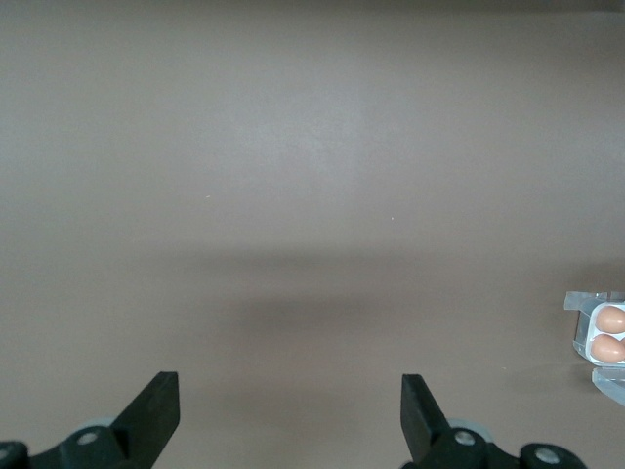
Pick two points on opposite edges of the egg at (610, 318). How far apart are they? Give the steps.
Real size ~ 3.9 cm
Edges: (610, 306), (610, 332)
Size in the image = 332 - 306 = 26 px
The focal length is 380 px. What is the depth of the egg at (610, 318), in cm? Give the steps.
Depth = focal length * real size / size in the image = 380 * 3.9 / 26 = 57.0 cm
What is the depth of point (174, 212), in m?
0.556
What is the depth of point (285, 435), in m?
0.610
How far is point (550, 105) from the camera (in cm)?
55.4
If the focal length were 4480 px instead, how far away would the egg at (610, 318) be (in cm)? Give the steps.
Depth = focal length * real size / size in the image = 4480 * 3.9 / 26 = 672.0 cm
